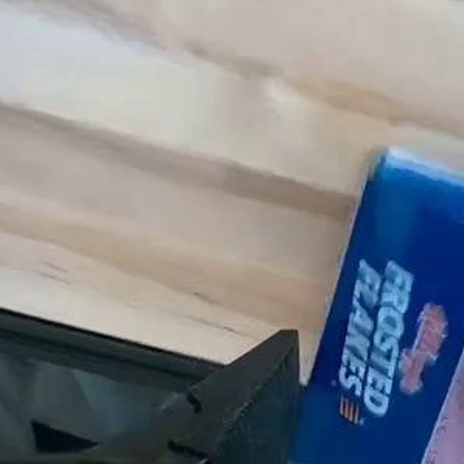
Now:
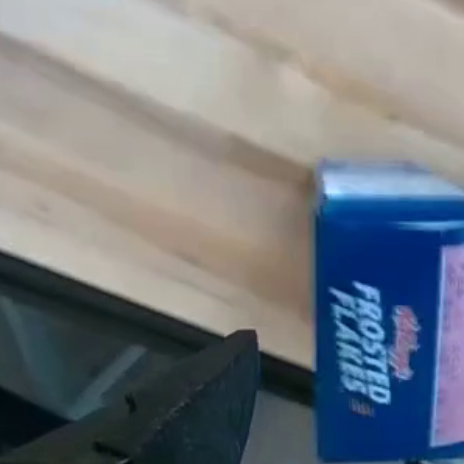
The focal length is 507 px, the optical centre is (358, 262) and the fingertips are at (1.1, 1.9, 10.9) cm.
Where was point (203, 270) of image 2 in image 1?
[216, 306]
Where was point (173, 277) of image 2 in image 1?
[188, 317]
